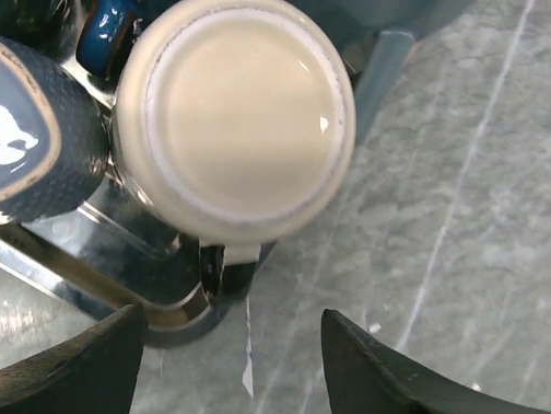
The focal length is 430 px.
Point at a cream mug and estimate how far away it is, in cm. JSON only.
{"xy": [232, 131], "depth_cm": 13.8}
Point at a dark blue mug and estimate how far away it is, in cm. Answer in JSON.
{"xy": [108, 27], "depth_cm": 16.0}
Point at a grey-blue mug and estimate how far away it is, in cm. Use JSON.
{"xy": [6, 145], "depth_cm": 11.7}
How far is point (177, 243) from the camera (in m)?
0.23
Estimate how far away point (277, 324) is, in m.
0.25
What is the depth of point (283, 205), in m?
0.15
